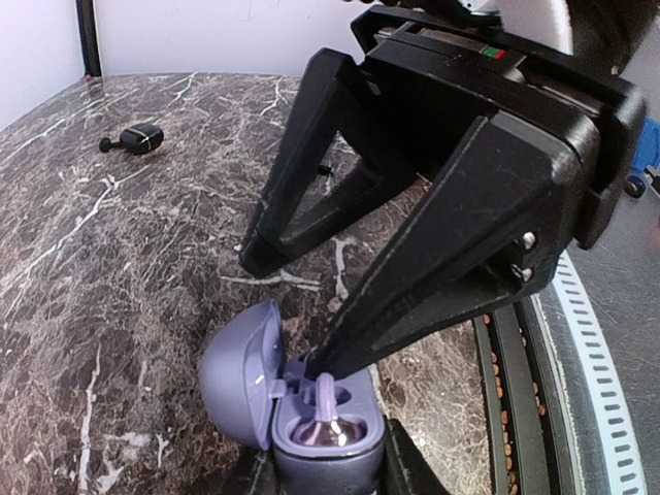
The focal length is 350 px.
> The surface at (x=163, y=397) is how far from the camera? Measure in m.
0.174 metres or so.
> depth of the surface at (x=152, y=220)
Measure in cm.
I'd say 28.0 centimetres.
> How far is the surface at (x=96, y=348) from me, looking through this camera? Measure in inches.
7.4 inches from the camera.
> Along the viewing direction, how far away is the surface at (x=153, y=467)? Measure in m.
About 0.144 metres from the camera.
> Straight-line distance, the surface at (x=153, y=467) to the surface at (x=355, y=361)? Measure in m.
Close to 0.137 metres.
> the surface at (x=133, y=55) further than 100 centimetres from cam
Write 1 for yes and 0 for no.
0
